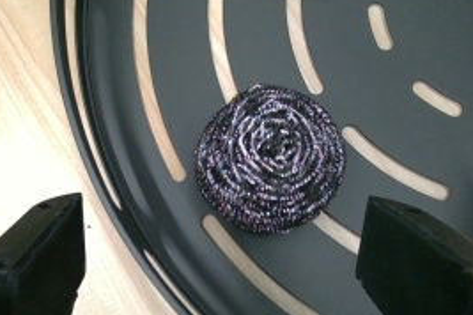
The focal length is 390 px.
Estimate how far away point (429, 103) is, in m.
0.18
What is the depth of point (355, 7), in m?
0.19
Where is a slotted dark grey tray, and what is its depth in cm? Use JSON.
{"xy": [266, 299], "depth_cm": 18.0}
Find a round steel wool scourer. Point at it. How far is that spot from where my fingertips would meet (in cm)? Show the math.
Where the fingertips would meet: pixel (214, 209), depth ≈ 11.2 cm
Round steel wool scourer: pixel (268, 153), depth ≈ 15.0 cm
Forward = object depth − fingertip depth = 15.0 − 11.2 = 3.8 cm
Right of the fingertips ≈ 2.4 cm
Down from the fingertips ≈ -2.0 cm
Distance = √(forward² + right² + down²) = √(3.8² + 2.4² + (-2.0)²) = 4.9 cm
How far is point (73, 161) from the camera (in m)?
0.20
